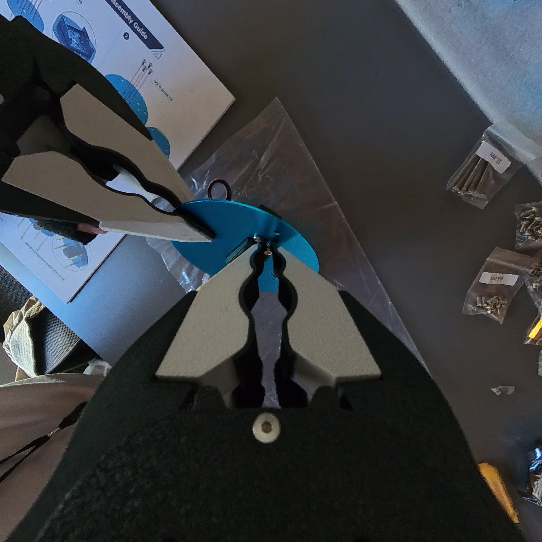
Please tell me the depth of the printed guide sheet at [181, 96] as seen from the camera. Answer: Roughly 0.200 m from the viewpoint.
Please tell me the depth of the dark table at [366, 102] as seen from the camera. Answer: Roughly 0.184 m from the viewpoint.
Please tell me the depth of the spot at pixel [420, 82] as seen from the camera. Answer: Roughly 0.177 m from the viewpoint.
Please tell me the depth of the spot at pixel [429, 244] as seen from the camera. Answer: Roughly 0.203 m from the viewpoint.
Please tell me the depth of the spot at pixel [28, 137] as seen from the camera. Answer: Roughly 0.122 m from the viewpoint.
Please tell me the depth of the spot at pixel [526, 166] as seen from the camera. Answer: Roughly 0.180 m from the viewpoint.
